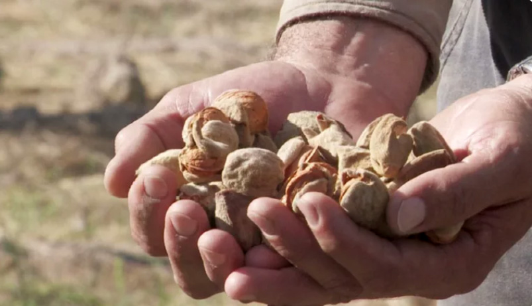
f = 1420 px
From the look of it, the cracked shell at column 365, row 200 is 685 millimetres from the camera.
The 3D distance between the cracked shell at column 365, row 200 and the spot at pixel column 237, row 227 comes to 68 millimetres.
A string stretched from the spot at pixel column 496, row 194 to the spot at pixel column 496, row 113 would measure 51 millimetres.
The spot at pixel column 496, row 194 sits 713 millimetres from the camera.
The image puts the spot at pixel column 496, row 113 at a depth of 743 millimetres.
